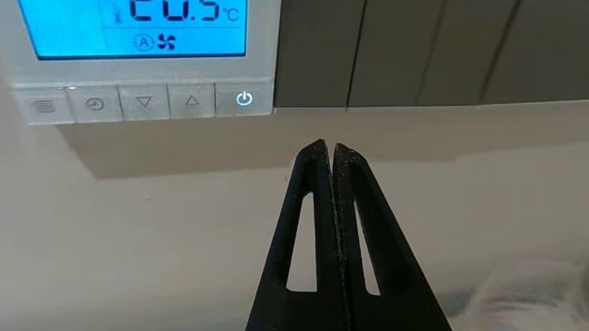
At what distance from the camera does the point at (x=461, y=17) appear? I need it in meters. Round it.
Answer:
0.16 metres
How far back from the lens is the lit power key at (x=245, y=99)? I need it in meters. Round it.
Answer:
0.16 metres
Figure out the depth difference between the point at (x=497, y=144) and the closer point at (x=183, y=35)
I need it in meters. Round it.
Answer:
0.09 metres
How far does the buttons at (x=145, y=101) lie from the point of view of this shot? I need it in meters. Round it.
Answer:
0.15 metres
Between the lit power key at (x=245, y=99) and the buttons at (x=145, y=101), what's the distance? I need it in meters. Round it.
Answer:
0.03 metres
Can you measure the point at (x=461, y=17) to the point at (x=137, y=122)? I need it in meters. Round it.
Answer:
0.13 metres
